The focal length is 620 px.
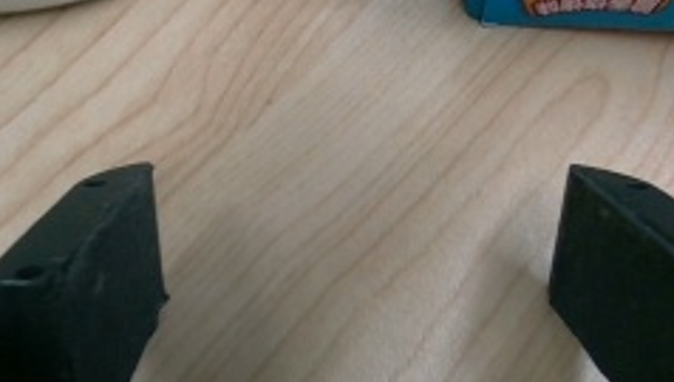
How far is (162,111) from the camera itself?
12.1 cm

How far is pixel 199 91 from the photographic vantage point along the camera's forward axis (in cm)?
12.3

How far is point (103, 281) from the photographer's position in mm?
72

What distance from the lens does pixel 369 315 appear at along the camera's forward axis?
10.4cm

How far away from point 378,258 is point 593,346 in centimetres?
3.8

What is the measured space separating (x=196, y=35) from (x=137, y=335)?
0.232ft

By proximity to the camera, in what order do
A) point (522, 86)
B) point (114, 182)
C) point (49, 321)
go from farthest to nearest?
point (522, 86) → point (114, 182) → point (49, 321)

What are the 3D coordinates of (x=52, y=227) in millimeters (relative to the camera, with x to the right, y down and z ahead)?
(-34, 4, 72)

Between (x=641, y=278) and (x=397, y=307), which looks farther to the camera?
(x=397, y=307)

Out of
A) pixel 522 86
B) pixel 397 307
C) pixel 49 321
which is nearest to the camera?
pixel 49 321

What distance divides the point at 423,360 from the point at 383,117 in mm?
48

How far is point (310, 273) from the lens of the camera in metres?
0.107

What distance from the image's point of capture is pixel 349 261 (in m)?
0.108

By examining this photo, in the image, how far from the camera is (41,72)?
12.5cm

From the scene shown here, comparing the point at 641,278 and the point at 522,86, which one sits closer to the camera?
the point at 641,278

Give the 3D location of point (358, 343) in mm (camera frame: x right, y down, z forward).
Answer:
(3, 26, 101)

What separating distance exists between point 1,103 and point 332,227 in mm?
71

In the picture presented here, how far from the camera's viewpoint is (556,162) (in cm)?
11.9

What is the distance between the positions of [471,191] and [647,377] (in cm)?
4.8

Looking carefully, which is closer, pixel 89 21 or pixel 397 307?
pixel 397 307

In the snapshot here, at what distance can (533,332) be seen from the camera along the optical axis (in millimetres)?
104

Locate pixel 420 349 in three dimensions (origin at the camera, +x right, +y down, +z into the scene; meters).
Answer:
(0.014, 0.026, 0.102)
